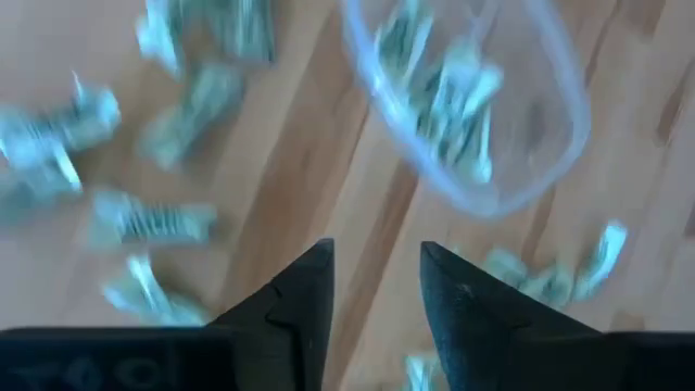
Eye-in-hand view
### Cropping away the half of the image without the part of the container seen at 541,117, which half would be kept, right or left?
right

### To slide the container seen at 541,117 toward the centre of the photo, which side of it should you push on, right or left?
right

